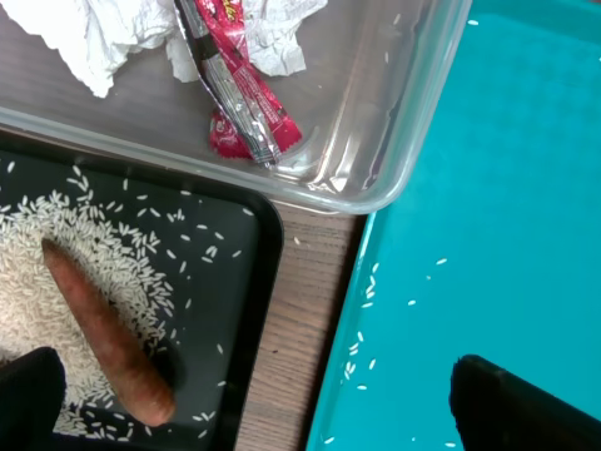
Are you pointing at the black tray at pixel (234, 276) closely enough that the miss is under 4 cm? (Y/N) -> N.
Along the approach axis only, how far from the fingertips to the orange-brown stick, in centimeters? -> 10.9 cm.
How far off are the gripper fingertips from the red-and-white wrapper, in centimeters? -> 14.4 cm.
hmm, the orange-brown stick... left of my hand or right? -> Left.
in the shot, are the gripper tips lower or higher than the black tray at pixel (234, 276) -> Lower.
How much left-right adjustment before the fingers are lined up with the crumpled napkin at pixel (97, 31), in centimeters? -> Left by 8.0 cm.
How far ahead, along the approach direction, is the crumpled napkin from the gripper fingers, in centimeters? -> 15.0 cm.
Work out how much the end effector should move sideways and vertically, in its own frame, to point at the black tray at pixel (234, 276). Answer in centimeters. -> Left by 1.5 cm; down by 6.7 cm.
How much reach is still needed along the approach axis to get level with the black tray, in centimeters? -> 14.4 cm.
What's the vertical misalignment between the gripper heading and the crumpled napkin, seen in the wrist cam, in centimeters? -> Up by 7.1 cm.
